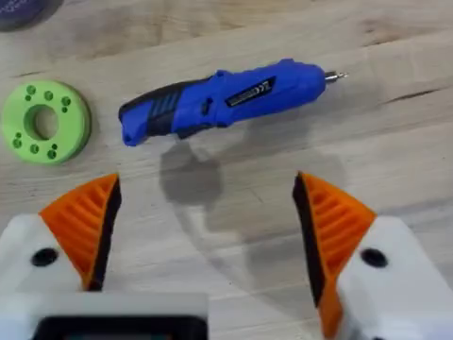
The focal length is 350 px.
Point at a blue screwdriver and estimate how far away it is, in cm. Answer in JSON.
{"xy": [191, 107], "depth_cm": 31.3}
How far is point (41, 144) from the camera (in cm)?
35.8
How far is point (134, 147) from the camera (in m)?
0.374
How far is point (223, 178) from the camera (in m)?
0.372
